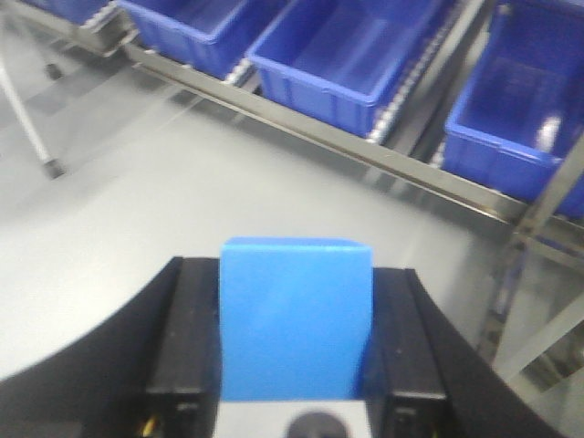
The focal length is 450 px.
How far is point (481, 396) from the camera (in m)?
0.077
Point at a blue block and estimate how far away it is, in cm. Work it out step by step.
Pixel: (295, 296)
Endpoints: (220, 319), (370, 319)
Span in pixels = 370 - 220 = 150 px
True span: about 3.7 cm
Distance from the camera = focal length * true span / span in pixels = 450 * 3.7 / 150 = 11.1 cm
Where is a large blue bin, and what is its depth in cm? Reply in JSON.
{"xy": [333, 58], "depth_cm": 134.7}
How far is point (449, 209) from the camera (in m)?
1.313
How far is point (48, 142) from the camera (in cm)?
146.3
